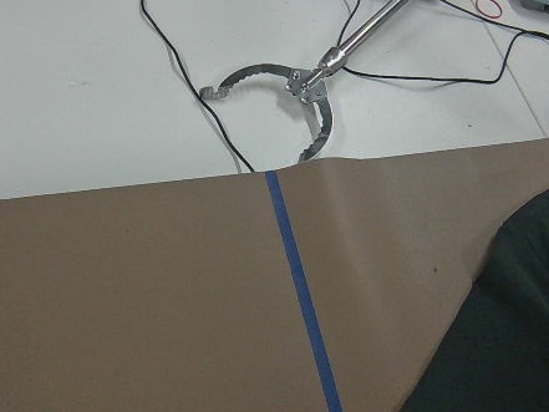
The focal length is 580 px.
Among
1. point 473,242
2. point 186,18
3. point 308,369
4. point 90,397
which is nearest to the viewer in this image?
point 90,397

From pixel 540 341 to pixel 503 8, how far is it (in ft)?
1.842

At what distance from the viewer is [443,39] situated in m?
0.794

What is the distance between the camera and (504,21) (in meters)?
0.835

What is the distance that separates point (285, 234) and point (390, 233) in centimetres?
9.4

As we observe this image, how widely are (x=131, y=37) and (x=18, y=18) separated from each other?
0.430 ft

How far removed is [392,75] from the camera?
2.441ft

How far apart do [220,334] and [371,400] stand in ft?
0.401

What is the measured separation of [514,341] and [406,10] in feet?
1.663

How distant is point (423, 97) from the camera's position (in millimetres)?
736

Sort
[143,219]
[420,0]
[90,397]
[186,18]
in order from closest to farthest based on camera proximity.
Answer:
[90,397] → [143,219] → [186,18] → [420,0]

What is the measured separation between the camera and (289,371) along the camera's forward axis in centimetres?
43.3

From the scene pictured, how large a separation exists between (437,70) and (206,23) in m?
0.309

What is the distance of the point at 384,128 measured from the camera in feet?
2.292

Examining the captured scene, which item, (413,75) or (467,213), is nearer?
(467,213)

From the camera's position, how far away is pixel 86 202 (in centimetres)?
46.6

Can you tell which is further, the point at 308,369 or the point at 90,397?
the point at 308,369

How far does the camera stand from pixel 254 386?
42.3cm

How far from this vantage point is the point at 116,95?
25.44 inches

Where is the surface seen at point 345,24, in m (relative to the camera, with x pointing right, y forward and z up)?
(0.095, 0.769, 0.243)

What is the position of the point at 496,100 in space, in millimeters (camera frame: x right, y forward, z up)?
(290, 758, 139)

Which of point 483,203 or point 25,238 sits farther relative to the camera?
point 483,203

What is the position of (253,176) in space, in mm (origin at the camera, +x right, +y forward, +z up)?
(-19, 506, 26)
